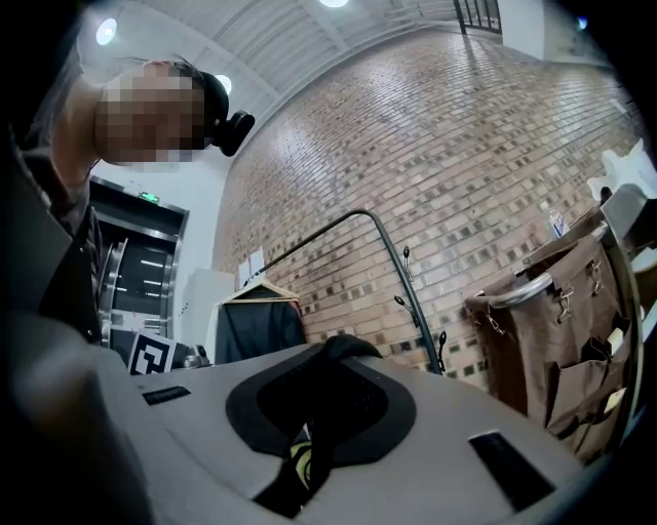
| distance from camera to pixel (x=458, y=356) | 18.3 inches |
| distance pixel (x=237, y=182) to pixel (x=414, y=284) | 122.5 inches |
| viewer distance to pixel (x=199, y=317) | 42.7 inches |
